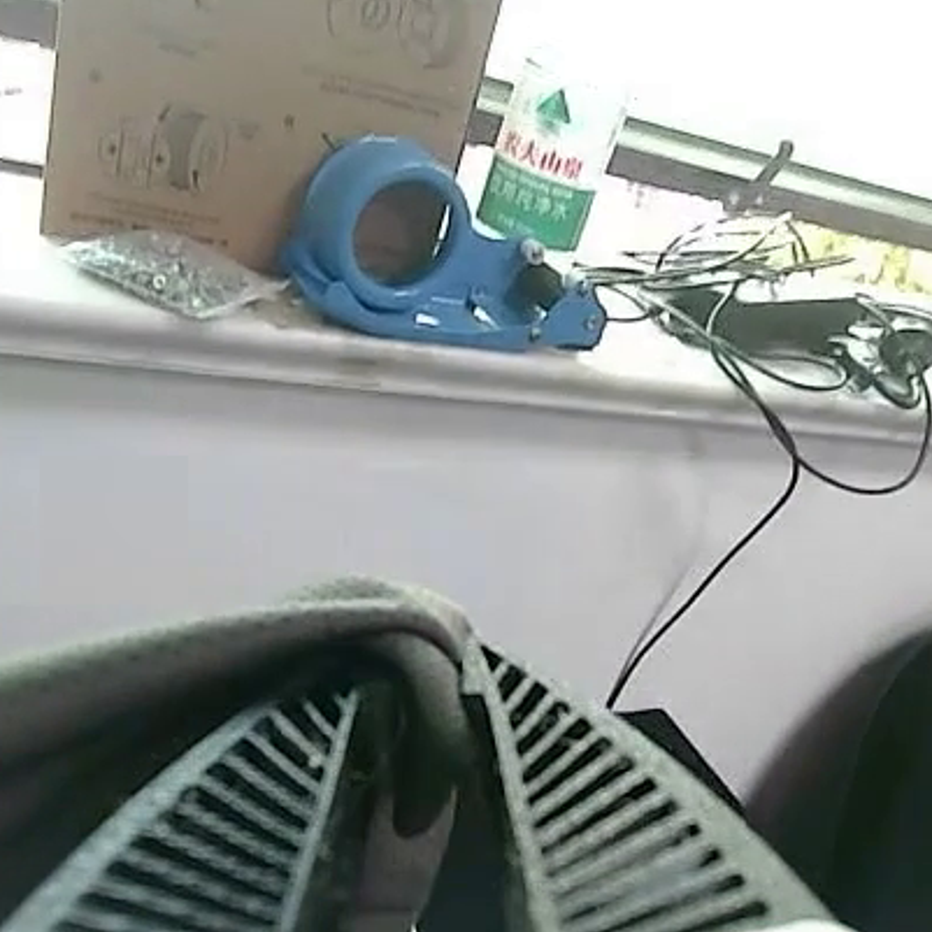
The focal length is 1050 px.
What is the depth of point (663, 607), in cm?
66.4
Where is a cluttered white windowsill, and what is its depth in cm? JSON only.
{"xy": [17, 307], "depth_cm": 40.4}
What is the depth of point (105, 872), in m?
0.087
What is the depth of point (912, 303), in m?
0.776
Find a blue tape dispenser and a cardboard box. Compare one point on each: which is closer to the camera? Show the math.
Blue tape dispenser: pixel (489, 294), depth ~ 51.3 cm
Cardboard box: pixel (219, 56), depth ~ 43.3 cm
Depths: 43.3 < 51.3
Closer to the camera: cardboard box
